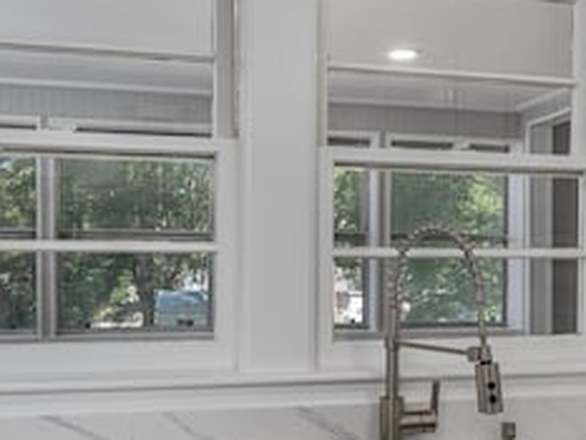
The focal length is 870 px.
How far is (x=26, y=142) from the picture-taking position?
1.74 meters

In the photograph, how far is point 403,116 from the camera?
1964 millimetres

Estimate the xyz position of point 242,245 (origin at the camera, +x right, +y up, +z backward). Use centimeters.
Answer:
(-10, -5, -180)

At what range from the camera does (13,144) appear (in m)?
1.73

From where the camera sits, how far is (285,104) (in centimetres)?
181

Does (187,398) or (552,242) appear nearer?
(187,398)

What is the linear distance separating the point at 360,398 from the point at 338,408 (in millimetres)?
56

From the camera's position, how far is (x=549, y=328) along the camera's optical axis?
6.63 feet

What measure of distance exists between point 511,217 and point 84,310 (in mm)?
981

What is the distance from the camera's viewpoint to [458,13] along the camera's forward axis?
2024 mm

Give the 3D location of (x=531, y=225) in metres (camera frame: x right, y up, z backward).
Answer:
(0.56, -0.01, -2.03)

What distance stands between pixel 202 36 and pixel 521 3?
76cm

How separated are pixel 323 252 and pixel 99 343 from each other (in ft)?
1.62

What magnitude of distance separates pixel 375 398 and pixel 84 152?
78cm

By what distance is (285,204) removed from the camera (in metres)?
1.80

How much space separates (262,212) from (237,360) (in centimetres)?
31

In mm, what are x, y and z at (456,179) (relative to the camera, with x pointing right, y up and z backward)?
(377, 90, -2000)

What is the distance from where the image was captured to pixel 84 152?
5.80 feet

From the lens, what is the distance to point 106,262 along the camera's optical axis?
1818 millimetres
